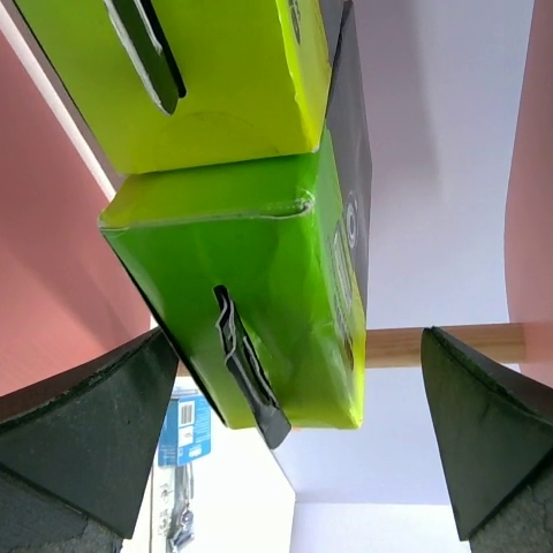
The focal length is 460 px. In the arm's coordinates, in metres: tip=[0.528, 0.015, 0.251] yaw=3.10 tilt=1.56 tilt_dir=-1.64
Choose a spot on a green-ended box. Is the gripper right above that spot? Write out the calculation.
Green-ended box: at (179, 83)
Spot straight below the gripper: (301, 333)
Error right in the picture ≈ -0.083 m
Error up in the picture ≈ 0.012 m
Picture right, in the arm's axes = (cos(yaw), sin(yaw)) = (cos(3.10), sin(3.10)) = (-0.999, 0.042)
Picture up, in the arm's axes = (-sin(yaw), cos(yaw)) = (-0.042, -0.999)
Move = error right × picture right + error up × picture up = -0.083 × (-0.999, 0.042) + 0.012 × (-0.042, -0.999) = (0.082, -0.015) m
Target = tip + move = (0.528, 0.015) + (0.082, -0.015) = (0.610, 0.000) m
Distance to move = √(0.082² + (-0.015)²) = 0.083 m
Lined up (within 0.02 m)? 0.083 ≥ 0.02, so no
